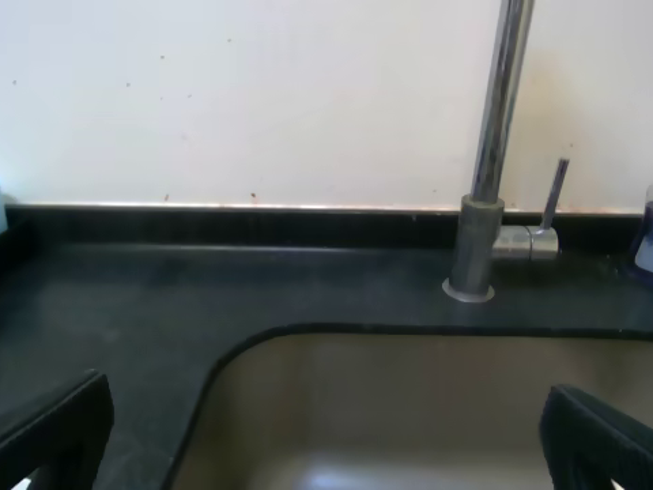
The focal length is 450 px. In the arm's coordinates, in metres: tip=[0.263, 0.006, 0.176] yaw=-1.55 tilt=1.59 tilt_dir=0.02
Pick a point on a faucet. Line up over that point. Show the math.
Faucet: at (489, 240)
Going straight down, the gripper lands: below the image
Gap right in the image: about 0.137 m
Gap up in the image: about 0.293 m
Image right, in the arm's axes = (cos(yaw), sin(yaw)) = (cos(-1.55), sin(-1.55)) = (0.021, -1.000)
Image up, in the arm's axes = (-sin(yaw), cos(yaw)) = (1.000, 0.021)
Move = gap right * image right + gap up * image up = 0.137 * (0.021, -1.000) + 0.293 * (1.000, 0.021) = (0.296, -0.131) m
Target = tip + move = (0.263, 0.006) + (0.296, -0.131) = (0.559, -0.125) m
Distance to move = sqrt(0.296^2 + (-0.131)^2) = 0.324 m
Already lined up (within 0.02 m)? 0.324 >= 0.02, so no
